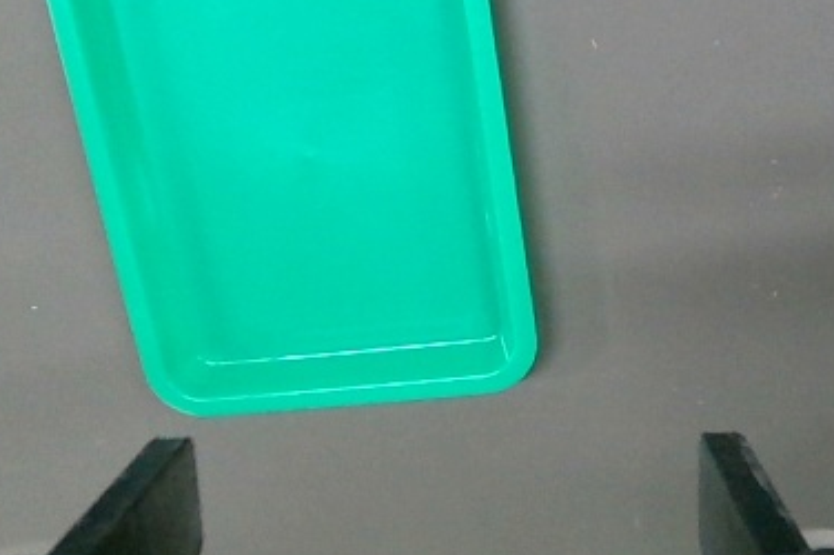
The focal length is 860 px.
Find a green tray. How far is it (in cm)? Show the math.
Position in the image: (280, 58)
Edges: (95, 175), (503, 114)
Size in pixels = √((503 - 95)² + (175 - 114)²) = 413 px
Real size ≈ 26.1 cm
Depth = focal length × real size / size in pixels = 860 × 26.1 / 413 = 54.3 cm
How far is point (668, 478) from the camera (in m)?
0.587
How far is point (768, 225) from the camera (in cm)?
53.8
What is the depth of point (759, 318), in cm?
55.3
